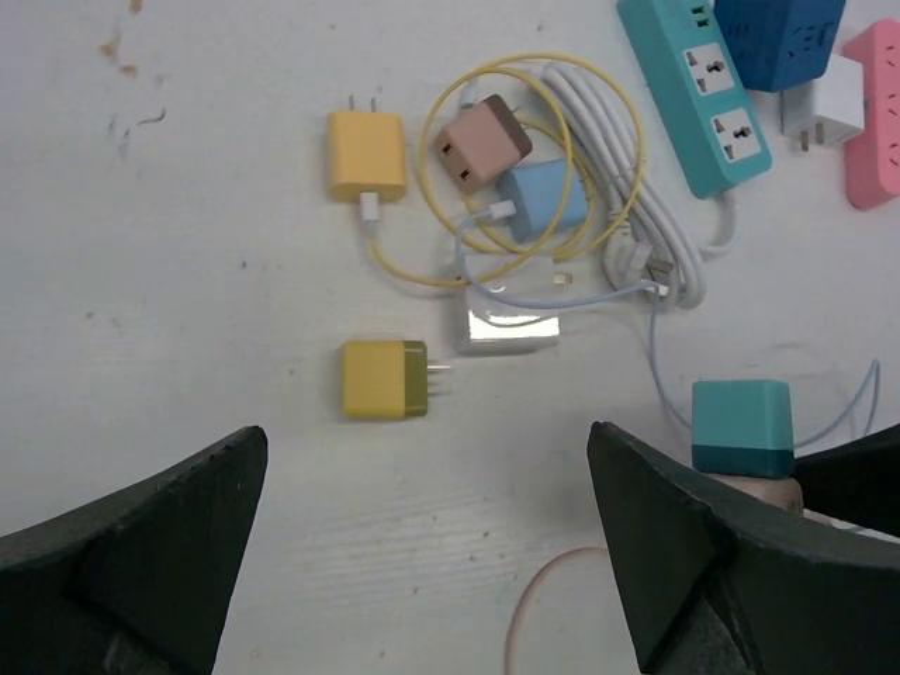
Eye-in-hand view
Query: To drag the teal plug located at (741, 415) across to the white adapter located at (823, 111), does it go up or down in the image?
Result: up
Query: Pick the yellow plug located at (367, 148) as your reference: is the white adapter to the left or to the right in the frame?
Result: right
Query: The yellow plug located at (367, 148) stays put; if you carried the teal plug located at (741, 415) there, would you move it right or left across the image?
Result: left
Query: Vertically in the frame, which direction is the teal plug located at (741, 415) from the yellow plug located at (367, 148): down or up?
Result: down
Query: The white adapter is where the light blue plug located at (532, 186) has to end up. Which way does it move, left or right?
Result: right
